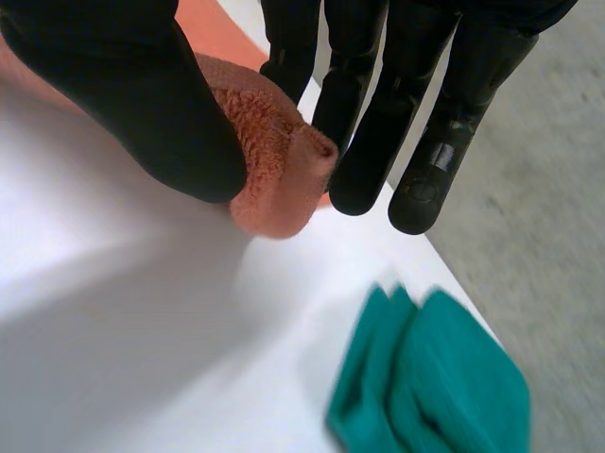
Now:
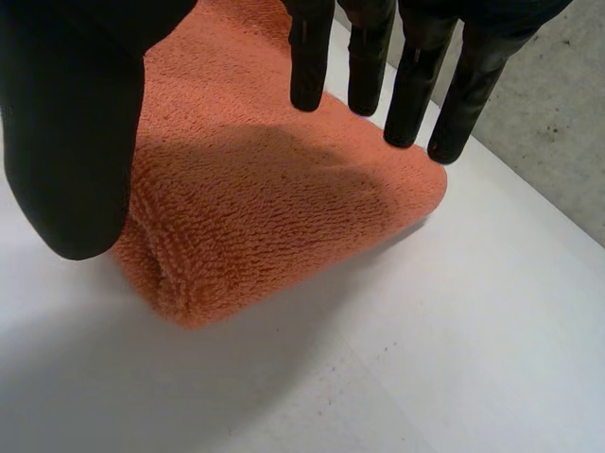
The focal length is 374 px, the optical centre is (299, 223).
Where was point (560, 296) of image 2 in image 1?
[304, 250]
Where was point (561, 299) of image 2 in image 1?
[303, 253]
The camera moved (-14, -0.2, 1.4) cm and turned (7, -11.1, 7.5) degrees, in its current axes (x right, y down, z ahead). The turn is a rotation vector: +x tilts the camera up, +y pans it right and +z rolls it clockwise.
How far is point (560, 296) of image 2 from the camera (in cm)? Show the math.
Match in image 1: (304, 250)
Lens distortion: small
Corrected for the turn = (304, 250) rotated by (-7, 11.1, -7.5) degrees = (385, 292)
Shift in x = 385 - 560 = -175 px
Pixels from centre = 385 - 299 = 86 px
Depth = (focal length * move right - pixels from centre * move ahead) / shift = (374 * (-14) - 86 * 1.4) / (-175) = (-5236 - 120.4) / (-175) = -5356.4 / (-175) = 30.6 cm
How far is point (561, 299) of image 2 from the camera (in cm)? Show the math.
Match in image 1: (303, 253)
Lens distortion: small
Corrected for the turn = (303, 253) rotated by (-7, 11.1, -7.5) degrees = (384, 295)
Shift in x = 384 - 561 = -177 px
Pixels from centre = 384 - 299 = 85 px
Depth = (focal length * move right - pixels from centre * move ahead) / shift = (374 * (-14) - 85 * 1.4) / (-177) = (-5236 - 119) / (-177) = -5355 / (-177) = 30.3 cm
